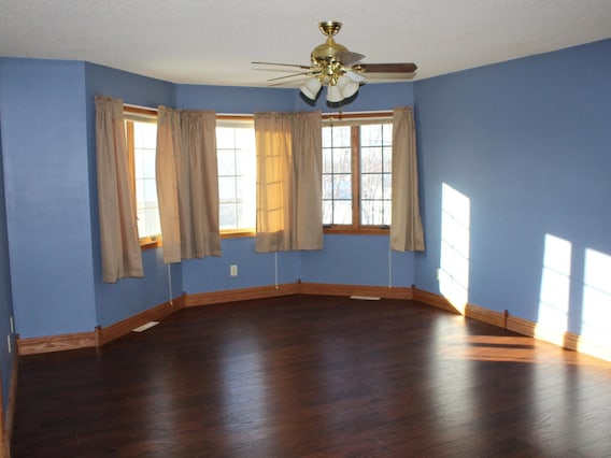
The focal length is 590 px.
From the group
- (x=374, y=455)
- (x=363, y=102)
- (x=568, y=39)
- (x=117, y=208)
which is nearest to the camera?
(x=374, y=455)

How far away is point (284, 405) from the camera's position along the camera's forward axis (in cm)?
382

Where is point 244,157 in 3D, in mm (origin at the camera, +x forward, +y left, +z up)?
(6630, 676, 796)

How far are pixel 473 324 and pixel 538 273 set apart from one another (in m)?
0.83

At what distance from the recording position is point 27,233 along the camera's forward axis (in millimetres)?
4855

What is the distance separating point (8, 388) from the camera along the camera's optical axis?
382 centimetres

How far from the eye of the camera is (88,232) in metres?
5.03

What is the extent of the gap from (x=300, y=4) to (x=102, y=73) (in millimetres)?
2497

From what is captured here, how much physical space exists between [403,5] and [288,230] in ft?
11.9

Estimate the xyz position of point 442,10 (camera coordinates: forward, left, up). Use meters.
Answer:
(3.48, -0.81, 1.29)

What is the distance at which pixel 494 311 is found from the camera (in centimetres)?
553

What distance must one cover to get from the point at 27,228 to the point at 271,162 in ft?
8.63

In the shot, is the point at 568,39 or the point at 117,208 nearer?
the point at 568,39

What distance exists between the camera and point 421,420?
140 inches

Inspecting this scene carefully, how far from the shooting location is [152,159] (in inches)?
234

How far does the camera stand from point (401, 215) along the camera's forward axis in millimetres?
6276

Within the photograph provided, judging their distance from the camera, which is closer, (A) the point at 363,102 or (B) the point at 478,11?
(B) the point at 478,11

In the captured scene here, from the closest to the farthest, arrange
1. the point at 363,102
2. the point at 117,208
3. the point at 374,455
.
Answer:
the point at 374,455 < the point at 117,208 < the point at 363,102

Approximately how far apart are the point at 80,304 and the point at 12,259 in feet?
2.12

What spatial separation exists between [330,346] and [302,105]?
2.94m

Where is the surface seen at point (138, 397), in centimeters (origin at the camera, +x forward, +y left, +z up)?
(402, 112, -113)

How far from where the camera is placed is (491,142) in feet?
17.8
